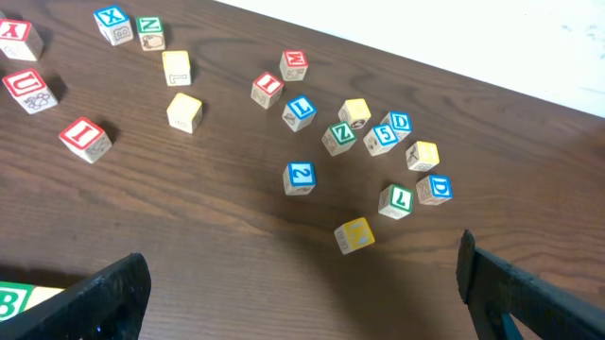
[request] Measure the sideways offset of the green-lettered cube at column 395, row 201 from the jaws. Report lengths in mm. Use signs: + is right.
[reply] 115
[request] How distant is the yellow-sided cube at column 354, row 235 from the gripper fingertips? Report lengths in mm.
[reply] 256
[request] Approach-axis distance from fingertips to the green-lettered cube at column 395, row 201, please. Report lengths in mm.
[reply] 251
